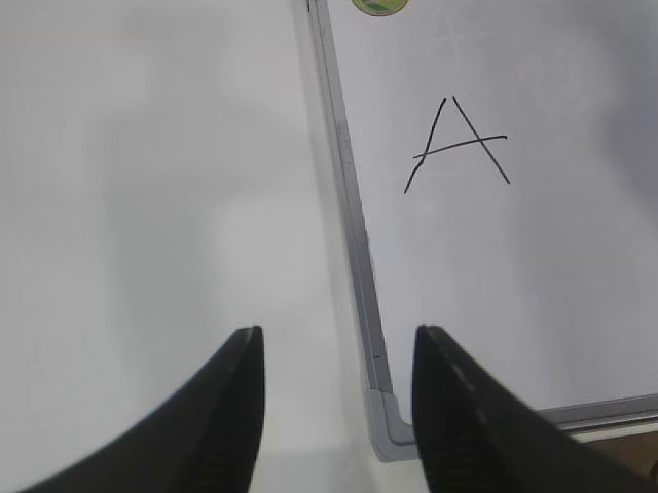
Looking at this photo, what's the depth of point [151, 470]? 6.5 centimeters
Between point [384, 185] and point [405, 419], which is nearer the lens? Point [405, 419]
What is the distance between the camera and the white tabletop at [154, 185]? 45.9 centimeters
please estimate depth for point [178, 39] 51.3 centimeters
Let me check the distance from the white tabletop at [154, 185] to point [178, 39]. 16.1 centimeters
